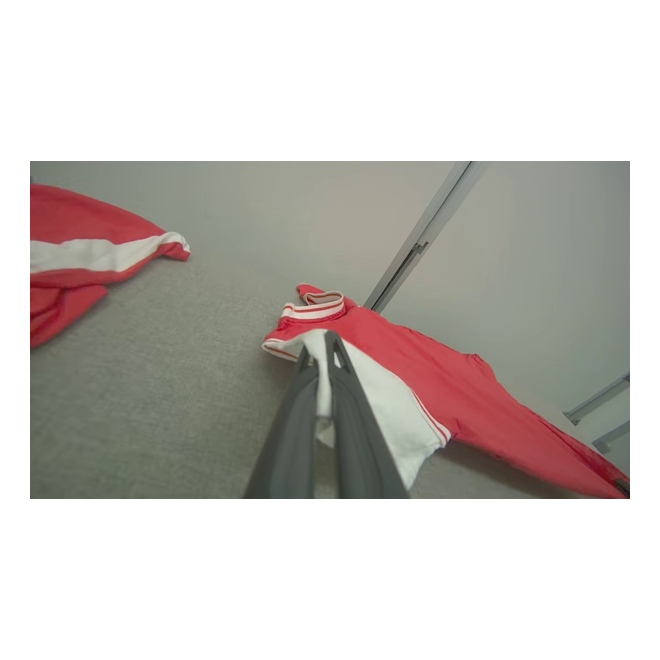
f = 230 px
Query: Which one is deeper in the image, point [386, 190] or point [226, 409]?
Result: point [386, 190]
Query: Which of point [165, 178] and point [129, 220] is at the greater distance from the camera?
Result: point [165, 178]
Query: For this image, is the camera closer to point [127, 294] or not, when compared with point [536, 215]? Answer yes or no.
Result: Yes.
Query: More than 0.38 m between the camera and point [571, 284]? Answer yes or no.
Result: Yes.
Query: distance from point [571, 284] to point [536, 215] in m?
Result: 0.279
